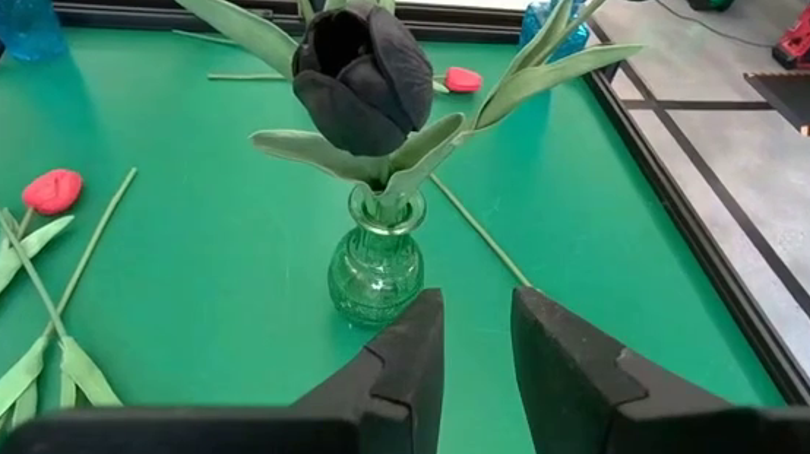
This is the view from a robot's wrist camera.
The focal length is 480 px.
If a scanner moves across this frame left to right, which of the green stem at <443, 187> or the long leaf at <239, 24> gets scanned earlier?
Answer:
the long leaf
Would shifting the red tulip at <50, 194> a little to the right in the picture bring it closer to the green stem at <443, 187> there?
Answer:
yes
If a robot asked for the leftmost of the near-black flower at <391, 91> and the red tulip at <50, 194> picked the near-black flower at <391, 91>, did it make a mistake?
Answer:
yes
If you cropped rows off the bottom of the photo one at a time, which of the near-black flower at <391, 91> or the green vase at <377, 264> would disappear first?
Answer:
the green vase
Starting above the long leaf at <239, 24>, does the gripper need to move right in the image to reach the green vase at <377, 264>?
Answer:
yes
Raising the minimum range of a depth filter until one of the red tulip at <50, 194> or the near-black flower at <391, 91> is dropped, which goes first?
Answer:
the near-black flower
